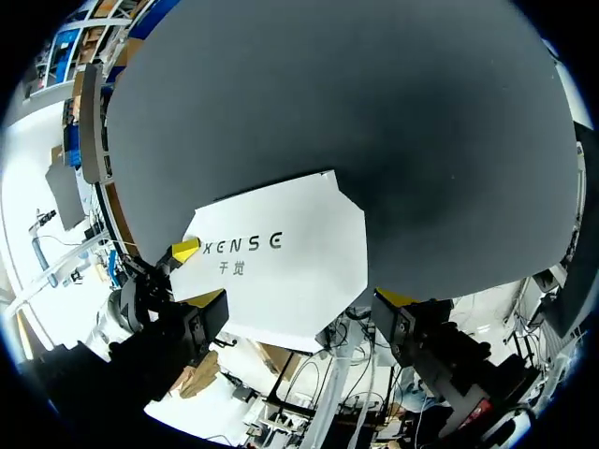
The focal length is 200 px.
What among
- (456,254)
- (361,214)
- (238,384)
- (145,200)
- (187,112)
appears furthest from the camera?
(238,384)

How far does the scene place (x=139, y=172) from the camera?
35.8 cm

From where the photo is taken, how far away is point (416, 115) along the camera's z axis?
151 mm

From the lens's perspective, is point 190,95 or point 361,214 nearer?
point 361,214

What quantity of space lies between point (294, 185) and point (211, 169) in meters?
0.149

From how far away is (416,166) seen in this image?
172mm

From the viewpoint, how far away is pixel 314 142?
20.3 cm

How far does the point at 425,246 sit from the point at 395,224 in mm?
48

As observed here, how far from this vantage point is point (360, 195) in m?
0.207

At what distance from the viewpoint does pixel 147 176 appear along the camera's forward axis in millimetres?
347

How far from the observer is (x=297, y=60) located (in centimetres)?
16.7

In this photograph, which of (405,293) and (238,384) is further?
(238,384)

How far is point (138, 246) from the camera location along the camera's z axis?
52.1 centimetres

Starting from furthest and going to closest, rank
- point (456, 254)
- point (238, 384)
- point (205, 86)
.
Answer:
point (238, 384) > point (205, 86) > point (456, 254)

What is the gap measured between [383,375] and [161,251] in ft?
5.197

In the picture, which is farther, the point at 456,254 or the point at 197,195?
the point at 197,195

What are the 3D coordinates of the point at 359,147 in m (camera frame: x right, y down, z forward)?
(0.060, -0.080, 0.187)

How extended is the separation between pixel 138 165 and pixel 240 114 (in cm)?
35.2

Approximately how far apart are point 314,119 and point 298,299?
178 mm

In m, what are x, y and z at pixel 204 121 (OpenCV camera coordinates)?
(-0.146, -0.155, 0.240)

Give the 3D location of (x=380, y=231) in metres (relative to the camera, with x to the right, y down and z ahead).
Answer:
(0.090, 0.008, 0.213)

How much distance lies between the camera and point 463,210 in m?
0.165

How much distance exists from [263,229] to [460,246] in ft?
0.750
